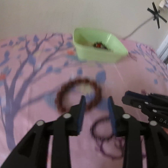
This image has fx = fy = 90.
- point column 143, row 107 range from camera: 5 inches
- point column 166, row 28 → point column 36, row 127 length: 31 inches
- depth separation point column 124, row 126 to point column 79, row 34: 10 inches
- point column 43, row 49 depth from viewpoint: 10 inches
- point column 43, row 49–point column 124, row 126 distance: 12 inches
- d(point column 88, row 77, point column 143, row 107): 6 inches
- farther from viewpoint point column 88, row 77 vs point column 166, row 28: point column 166, row 28
